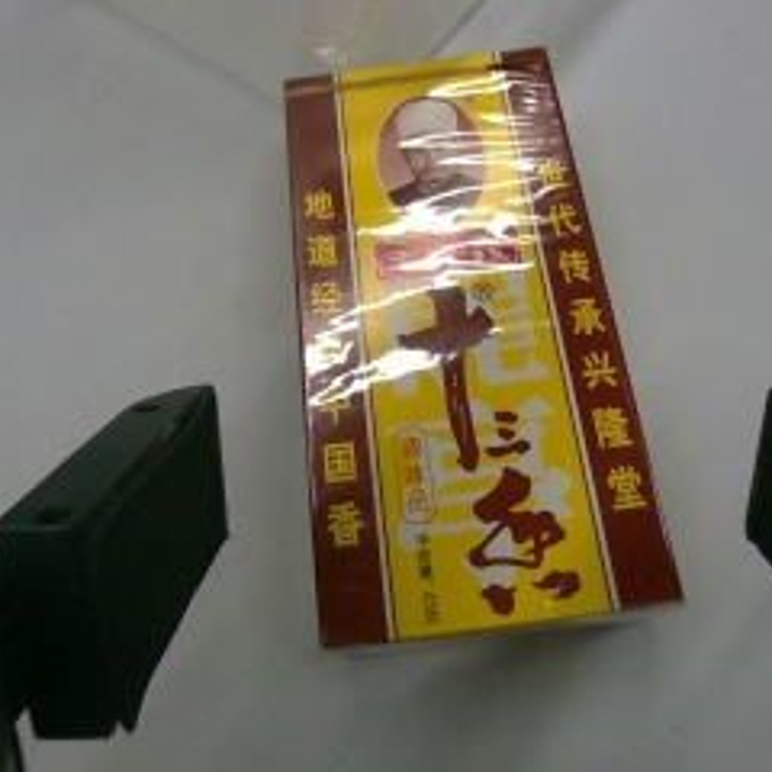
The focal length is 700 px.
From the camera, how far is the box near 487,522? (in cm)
Somewhere near 11.7 centimetres.

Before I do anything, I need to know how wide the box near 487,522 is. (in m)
Maybe 0.058 metres.

